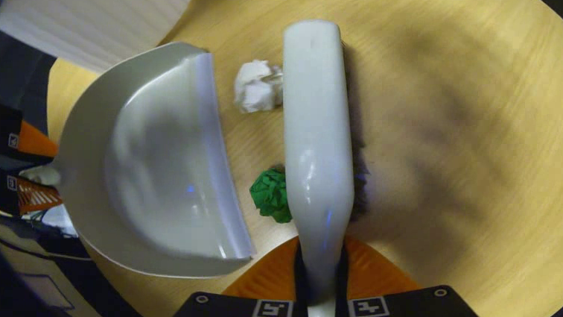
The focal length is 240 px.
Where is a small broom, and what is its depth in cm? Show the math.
Location: (316, 119)
Opposite edges: (287, 201), (353, 197)
Span in pixels = sqrt((353 - 287)^2 + (201 - 197)^2) = 66 px
True span: about 3.0 cm
Distance = focal length * true span / span in pixels = 240 * 3.0 / 66 = 10.9 cm
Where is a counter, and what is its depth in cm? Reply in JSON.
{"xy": [489, 104], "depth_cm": 14.7}
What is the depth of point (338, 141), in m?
0.106
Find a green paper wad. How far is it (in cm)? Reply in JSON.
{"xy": [270, 195], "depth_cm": 14.9}
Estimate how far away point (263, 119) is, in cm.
17.3
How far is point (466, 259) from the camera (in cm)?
13.4
